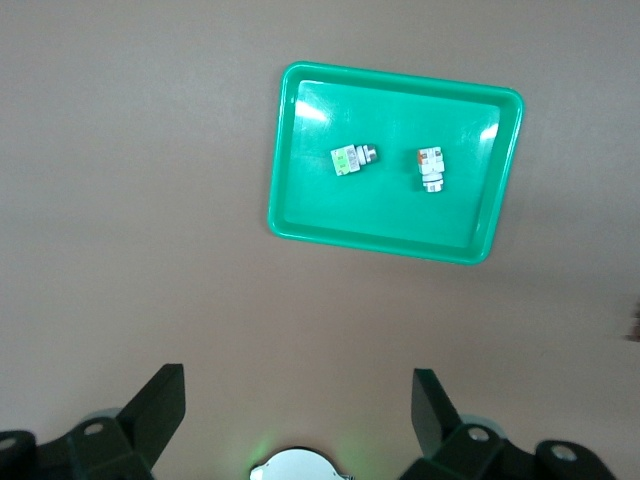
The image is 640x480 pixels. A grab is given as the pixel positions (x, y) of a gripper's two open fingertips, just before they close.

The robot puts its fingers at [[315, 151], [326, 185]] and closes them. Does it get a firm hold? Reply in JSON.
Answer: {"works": false, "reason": "misses"}

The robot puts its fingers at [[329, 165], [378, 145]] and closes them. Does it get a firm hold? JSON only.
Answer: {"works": true}

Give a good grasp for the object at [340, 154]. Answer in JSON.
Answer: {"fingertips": [[348, 138], [360, 175]]}

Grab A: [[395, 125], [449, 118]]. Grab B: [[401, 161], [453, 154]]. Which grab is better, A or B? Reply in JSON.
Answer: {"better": "B", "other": "misses"}

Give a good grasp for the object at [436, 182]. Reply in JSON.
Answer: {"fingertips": [[411, 172], [446, 165]]}

